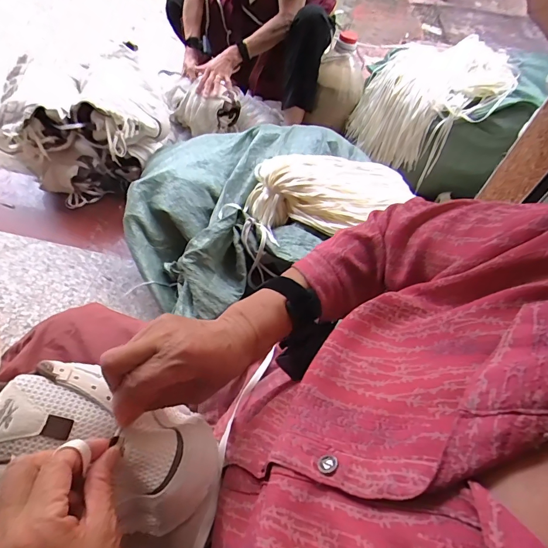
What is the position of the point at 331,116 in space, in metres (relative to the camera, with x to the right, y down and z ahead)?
(0.203, -0.553, 1.340)

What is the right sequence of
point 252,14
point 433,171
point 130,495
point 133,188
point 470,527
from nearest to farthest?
point 470,527, point 130,495, point 133,188, point 433,171, point 252,14

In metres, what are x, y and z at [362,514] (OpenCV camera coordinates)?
(0.049, 0.134, 0.212)

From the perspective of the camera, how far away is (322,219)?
2.653 feet

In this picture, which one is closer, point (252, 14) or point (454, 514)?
point (454, 514)

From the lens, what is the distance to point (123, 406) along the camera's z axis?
11.47 inches

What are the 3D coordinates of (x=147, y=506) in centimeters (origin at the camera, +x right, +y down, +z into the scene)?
(-10.0, 18.3, 30.0)

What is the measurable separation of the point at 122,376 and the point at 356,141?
121.9 centimetres

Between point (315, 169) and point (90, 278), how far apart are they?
629mm

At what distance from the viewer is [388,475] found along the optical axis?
0.208 meters

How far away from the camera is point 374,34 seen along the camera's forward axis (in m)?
2.446

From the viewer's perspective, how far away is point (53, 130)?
95.4cm

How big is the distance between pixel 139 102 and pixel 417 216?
93.2 cm

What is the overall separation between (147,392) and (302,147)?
794 mm

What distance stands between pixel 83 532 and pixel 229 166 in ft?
2.742

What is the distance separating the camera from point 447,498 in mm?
176

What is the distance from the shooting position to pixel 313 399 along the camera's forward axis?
0.277 m

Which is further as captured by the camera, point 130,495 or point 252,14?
point 252,14

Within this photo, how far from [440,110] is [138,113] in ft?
2.866

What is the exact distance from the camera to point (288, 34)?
48.43 inches

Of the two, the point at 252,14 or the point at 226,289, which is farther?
the point at 252,14

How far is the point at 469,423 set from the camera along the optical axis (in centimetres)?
18.4

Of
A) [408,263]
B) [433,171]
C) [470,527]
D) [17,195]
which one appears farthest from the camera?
[433,171]
